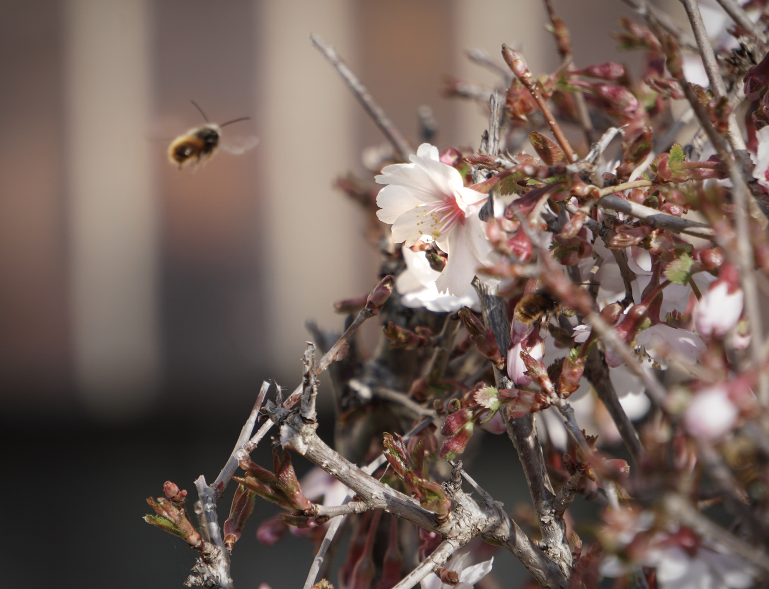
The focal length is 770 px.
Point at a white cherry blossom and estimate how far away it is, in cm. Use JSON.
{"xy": [436, 214], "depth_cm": 16.0}
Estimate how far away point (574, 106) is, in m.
0.238
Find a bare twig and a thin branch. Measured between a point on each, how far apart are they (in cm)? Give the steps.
Bare twig: pixel (413, 511), depth ≈ 15.2 cm
Thin branch: pixel (525, 439), depth ≈ 16.2 cm
Offset in the image plane ≈ 2.7 cm
Depth offset = 16.2 - 15.2 = 1.0 cm
Distance = sqrt(offset in the image plane^2 + depth offset^2) = sqrt(2.7^2 + 1.0^2) = 2.9 cm
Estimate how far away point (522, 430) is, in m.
0.163
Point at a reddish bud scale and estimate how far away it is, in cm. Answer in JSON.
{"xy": [482, 338], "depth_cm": 15.9}
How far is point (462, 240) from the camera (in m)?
0.158
